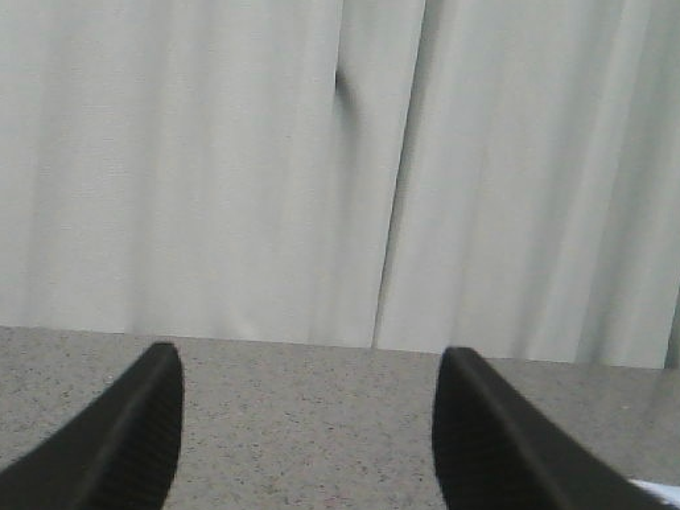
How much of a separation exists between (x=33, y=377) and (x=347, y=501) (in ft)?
0.899

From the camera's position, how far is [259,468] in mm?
485

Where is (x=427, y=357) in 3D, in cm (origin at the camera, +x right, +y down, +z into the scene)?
(9.6, 11.2, 73.3)

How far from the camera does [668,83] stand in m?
0.743

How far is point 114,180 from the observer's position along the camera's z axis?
0.598 m

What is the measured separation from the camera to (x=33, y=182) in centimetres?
56.9

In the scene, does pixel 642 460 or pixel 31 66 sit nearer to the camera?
pixel 31 66

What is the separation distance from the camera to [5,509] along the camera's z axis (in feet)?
0.216

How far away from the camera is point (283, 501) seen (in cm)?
45.8

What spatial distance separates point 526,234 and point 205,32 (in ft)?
1.381

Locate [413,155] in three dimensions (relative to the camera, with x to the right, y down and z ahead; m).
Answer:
(0.076, -0.103, 0.670)

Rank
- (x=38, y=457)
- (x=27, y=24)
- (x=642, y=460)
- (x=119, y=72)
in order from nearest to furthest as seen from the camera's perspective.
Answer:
(x=38, y=457) → (x=27, y=24) → (x=119, y=72) → (x=642, y=460)

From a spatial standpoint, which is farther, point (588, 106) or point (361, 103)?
point (588, 106)

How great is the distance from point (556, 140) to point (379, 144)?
0.217m

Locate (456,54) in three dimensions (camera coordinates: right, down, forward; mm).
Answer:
(115, -199, 639)

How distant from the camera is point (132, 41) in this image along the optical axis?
0.566 meters

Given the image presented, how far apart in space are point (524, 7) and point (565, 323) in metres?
0.361

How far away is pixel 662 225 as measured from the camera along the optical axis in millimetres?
776

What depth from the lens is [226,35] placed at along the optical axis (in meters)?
0.606

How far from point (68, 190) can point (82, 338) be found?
140 millimetres

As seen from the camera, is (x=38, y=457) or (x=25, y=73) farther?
(x=25, y=73)

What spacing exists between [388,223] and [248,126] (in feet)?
0.590

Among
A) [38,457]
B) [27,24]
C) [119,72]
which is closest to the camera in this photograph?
[38,457]
